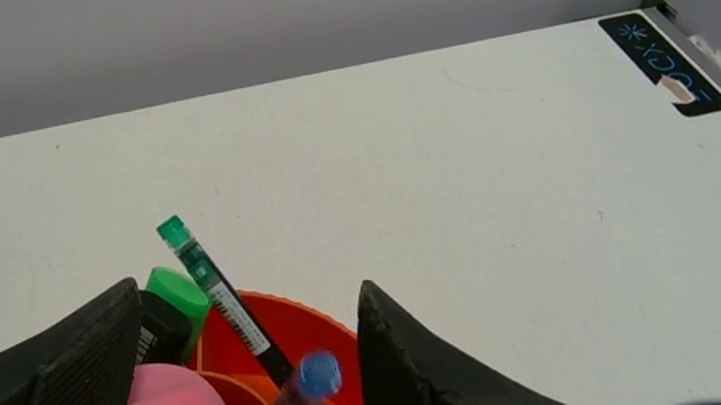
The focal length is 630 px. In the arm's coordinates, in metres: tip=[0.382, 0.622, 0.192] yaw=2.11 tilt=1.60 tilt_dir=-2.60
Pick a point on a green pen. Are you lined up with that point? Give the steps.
Green pen: pixel (199, 264)
Going straight down, the gripper lands at: (263, 389)
Gap right in the picture ≈ -0.024 m
Gap up in the picture ≈ 0.050 m
Picture right, in the arm's axes = (cos(yaw), sin(yaw)) = (cos(2.11), sin(2.11)) = (-0.513, 0.858)
Picture up, in the arm's axes = (-sin(yaw), cos(yaw)) = (-0.858, -0.513)
Move = gap right × picture right + gap up × picture up = -0.024 × (-0.513, 0.858) + 0.050 × (-0.858, -0.513) = (-0.031, -0.046) m
New position = tip + move = (0.382, 0.622) + (-0.031, -0.046) = (0.351, 0.576) m
Distance to move = √((-0.031)² + (-0.046)²) = 0.055 m
Lined up (within 0.02 m)? 0.055 ≥ 0.02, so no
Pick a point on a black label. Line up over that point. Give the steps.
Black label: pixel (659, 60)
Going straight down, the gripper lands at: (263, 389)
Gap right in the picture ≈ 0.266 m
Gap up in the picture ≈ 0.291 m
Picture right, in the arm's axes = (cos(yaw), sin(yaw)) = (cos(2.11), sin(2.11)) = (-0.513, 0.858)
Picture up, in the arm's axes = (-sin(yaw), cos(yaw)) = (-0.858, -0.513)
Move = gap right × picture right + gap up × picture up = 0.266 × (-0.513, 0.858) + 0.291 × (-0.858, -0.513) = (-0.386, 0.079) m
New position = tip + move = (0.382, 0.622) + (-0.386, 0.079) = (-0.004, 0.701) m
Distance to move = √((-0.386)² + 0.079²) = 0.394 m
Already lined up (within 0.02 m)? 0.394 ≥ 0.02, so no
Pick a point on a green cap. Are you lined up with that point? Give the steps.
Green cap: pixel (167, 284)
Going straight down, the gripper lands at: (263, 389)
Gap right in the picture ≈ -0.033 m
Gap up in the picture ≈ 0.040 m
Picture right, in the arm's axes = (cos(yaw), sin(yaw)) = (cos(2.11), sin(2.11)) = (-0.513, 0.858)
Picture up, in the arm's axes = (-sin(yaw), cos(yaw)) = (-0.858, -0.513)
Move = gap right × picture right + gap up × picture up = -0.033 × (-0.513, 0.858) + 0.040 × (-0.858, -0.513) = (-0.017, -0.049) m
New position = tip + move = (0.382, 0.622) + (-0.017, -0.049) = (0.365, 0.573) m
Distance to move = √((-0.017)² + (-0.049)²) = 0.052 m
Lined up (within 0.02 m)? 0.052 ≥ 0.02, so no
